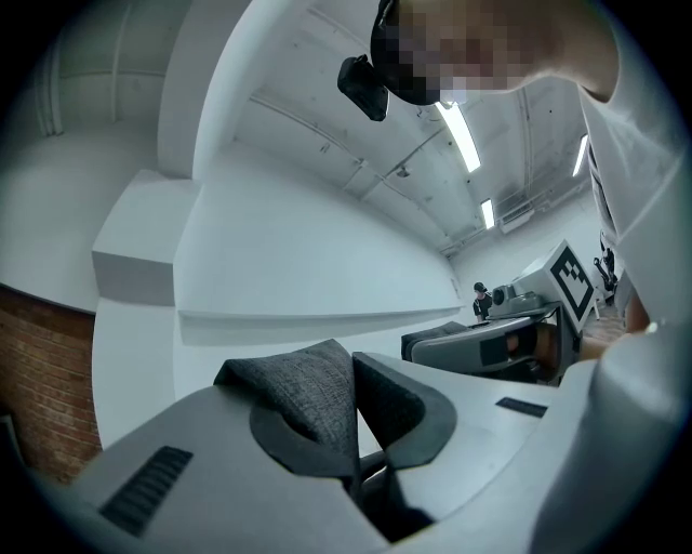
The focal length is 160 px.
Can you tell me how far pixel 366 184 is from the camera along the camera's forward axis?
7.544 ft

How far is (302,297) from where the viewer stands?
3.792 ft

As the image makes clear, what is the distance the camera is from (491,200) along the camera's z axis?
2.355 metres

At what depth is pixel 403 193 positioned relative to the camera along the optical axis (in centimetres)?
249.8

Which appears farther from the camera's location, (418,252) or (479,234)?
(479,234)

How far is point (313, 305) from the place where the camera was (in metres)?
1.181

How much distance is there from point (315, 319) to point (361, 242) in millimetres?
1087

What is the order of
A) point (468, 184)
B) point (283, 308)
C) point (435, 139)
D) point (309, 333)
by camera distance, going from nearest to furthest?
point (283, 308), point (309, 333), point (435, 139), point (468, 184)

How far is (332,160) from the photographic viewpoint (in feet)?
6.234

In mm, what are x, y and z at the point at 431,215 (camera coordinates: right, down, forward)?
(1830, -1273, 3180)

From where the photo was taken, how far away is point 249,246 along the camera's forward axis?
104.1cm

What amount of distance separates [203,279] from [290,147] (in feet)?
5.919

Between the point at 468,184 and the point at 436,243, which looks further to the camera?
the point at 436,243

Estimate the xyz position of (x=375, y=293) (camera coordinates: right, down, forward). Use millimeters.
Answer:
(307, 201, 1714)

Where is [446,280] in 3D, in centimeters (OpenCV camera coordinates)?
(240.9, 14.3, 362.3)

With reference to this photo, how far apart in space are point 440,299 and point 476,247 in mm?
2627

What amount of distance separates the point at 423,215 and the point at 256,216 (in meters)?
2.965

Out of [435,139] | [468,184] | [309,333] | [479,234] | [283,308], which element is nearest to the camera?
[283,308]

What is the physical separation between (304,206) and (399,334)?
1.855 m

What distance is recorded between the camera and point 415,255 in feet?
9.650

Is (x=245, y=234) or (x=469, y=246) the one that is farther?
(x=469, y=246)

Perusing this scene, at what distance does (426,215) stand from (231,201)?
3196 millimetres

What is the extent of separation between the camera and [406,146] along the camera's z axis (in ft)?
6.081
